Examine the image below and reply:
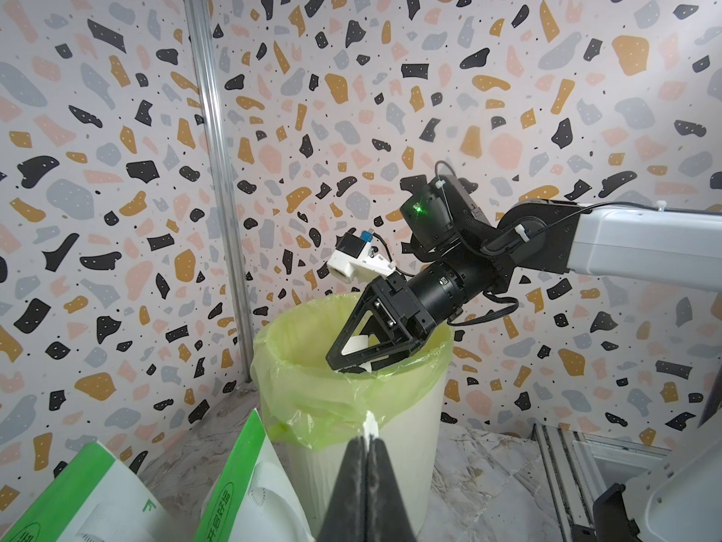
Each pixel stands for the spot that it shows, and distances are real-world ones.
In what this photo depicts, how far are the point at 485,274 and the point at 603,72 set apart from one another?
439 millimetres

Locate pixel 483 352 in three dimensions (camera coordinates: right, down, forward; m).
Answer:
(0.269, 0.169, 0.651)

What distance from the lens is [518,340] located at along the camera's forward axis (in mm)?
622

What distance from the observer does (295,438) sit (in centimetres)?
33.6

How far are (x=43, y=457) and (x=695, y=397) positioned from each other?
1.093m

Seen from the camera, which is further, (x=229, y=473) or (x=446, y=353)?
(x=446, y=353)

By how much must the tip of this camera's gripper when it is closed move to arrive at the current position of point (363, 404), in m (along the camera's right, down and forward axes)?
(0.000, 0.076, 0.218)

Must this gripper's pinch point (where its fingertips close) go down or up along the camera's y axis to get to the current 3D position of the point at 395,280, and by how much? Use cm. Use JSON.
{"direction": "up", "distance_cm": 4.4}

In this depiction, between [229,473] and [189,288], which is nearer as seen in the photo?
[229,473]

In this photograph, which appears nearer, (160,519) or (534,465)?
(160,519)

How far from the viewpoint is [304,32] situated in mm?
633

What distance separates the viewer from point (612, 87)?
0.492 metres

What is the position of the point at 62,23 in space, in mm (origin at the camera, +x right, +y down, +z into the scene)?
(-430, -334, 463)

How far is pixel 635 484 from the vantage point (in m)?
0.322

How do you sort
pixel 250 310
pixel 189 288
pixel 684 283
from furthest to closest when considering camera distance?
pixel 250 310, pixel 189 288, pixel 684 283

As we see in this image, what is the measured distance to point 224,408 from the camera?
0.726m

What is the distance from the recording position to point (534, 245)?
0.889 ft

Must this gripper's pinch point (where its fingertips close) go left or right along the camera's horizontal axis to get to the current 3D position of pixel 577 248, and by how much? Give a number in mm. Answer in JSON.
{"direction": "right", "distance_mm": 188}

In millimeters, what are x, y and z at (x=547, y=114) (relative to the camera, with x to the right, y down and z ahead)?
(326, -255, 531)

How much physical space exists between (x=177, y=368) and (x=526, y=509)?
0.708 meters

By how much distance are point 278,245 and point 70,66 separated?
1.404 feet

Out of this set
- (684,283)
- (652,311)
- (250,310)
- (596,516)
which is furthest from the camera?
(250,310)

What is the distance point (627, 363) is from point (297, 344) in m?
0.622

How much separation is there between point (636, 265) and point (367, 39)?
58.7cm

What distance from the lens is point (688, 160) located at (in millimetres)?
474

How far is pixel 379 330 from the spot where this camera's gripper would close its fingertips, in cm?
21.4

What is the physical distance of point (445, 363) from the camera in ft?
1.179
